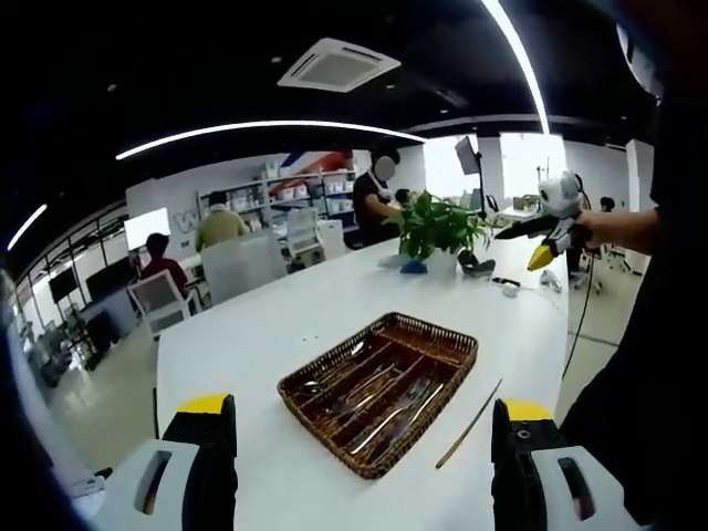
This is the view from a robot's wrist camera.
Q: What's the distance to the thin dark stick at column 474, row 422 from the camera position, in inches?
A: 12.9 in
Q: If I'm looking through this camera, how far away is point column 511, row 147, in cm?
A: 386.9 cm
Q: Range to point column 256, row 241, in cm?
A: 116.5 cm
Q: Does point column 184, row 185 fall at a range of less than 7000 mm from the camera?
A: Yes
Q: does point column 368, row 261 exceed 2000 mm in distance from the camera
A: No
